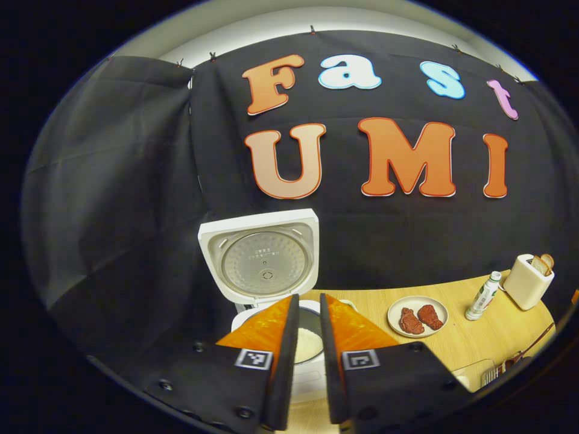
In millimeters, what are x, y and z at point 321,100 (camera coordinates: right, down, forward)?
(106, -499, 593)

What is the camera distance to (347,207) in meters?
0.675

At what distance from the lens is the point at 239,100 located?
0.719 m

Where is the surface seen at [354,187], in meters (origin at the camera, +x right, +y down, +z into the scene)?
(0.227, -0.121, 0.643)

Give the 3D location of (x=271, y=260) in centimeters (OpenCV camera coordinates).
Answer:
(-3.9, 10.4, 40.1)

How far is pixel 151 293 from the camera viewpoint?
0.538 meters

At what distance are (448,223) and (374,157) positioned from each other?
40.3 cm

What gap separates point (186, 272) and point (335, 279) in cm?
66.7

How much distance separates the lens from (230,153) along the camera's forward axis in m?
0.837

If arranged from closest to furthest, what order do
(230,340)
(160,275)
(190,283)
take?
(230,340) < (160,275) < (190,283)

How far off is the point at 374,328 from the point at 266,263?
33.4 cm

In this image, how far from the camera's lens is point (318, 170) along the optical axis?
675 mm

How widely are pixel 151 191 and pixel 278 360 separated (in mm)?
794

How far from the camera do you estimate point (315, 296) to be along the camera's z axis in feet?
2.127

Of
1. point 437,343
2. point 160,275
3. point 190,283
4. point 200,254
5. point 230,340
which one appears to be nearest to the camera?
point 230,340

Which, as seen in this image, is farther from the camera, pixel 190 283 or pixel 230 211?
pixel 230 211

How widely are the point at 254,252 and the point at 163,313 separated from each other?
58.9 cm

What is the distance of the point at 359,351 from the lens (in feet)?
0.210

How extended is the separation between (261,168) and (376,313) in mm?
753

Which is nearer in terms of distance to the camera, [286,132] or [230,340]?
[230,340]

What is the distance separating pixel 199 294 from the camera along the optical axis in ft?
2.581

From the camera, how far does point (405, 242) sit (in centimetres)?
62.2

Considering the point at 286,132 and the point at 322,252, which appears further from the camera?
the point at 322,252
